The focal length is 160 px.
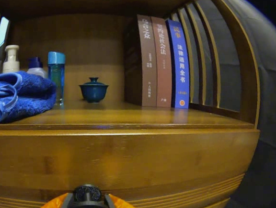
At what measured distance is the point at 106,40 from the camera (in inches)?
18.14

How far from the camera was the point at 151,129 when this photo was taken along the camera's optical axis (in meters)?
0.142

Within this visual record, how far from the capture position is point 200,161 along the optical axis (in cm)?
15.2

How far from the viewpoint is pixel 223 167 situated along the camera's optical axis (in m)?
0.167

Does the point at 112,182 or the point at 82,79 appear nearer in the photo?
the point at 112,182

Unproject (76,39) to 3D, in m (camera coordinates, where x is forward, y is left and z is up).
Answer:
(0.430, 0.168, 0.241)

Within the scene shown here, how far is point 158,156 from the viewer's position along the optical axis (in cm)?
13.3

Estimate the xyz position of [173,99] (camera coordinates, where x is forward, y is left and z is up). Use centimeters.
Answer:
(36.3, -8.4, 1.5)

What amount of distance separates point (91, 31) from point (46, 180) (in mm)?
490

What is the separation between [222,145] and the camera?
162 mm

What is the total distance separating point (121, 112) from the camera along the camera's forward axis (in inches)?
8.35

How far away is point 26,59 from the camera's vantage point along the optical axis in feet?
1.239

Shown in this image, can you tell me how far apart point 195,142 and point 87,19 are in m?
0.512

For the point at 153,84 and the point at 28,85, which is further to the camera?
the point at 153,84

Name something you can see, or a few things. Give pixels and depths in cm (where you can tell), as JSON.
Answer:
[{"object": "knob", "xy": [87, 194]}, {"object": "countertop", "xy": [115, 116]}, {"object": "books", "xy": [163, 63], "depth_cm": 34.8}]

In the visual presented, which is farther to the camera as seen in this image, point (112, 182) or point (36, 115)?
point (36, 115)

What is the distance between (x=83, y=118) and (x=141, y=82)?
8.55 inches

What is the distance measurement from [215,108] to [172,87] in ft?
0.366
